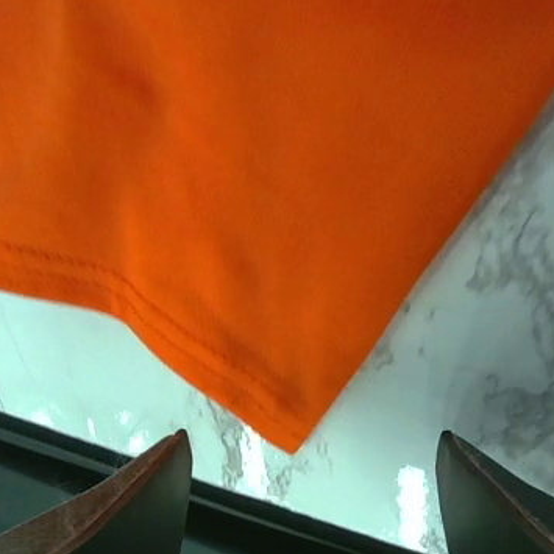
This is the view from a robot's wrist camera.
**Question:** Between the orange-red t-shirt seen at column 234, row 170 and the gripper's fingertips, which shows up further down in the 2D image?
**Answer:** In the 2D image, the gripper's fingertips appear further down.

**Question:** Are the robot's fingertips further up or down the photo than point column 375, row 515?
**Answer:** The robot's fingertips are further up in the photo.

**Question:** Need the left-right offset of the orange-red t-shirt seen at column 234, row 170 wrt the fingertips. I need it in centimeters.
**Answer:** The sideways correction needed to align the end effector with the orange-red t-shirt seen at column 234, row 170 is 1.9 cm left.

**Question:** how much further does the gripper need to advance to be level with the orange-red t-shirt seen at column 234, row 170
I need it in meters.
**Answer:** The gripper's remaining advance to be level with the orange-red t-shirt seen at column 234, row 170 is 0.052 m.

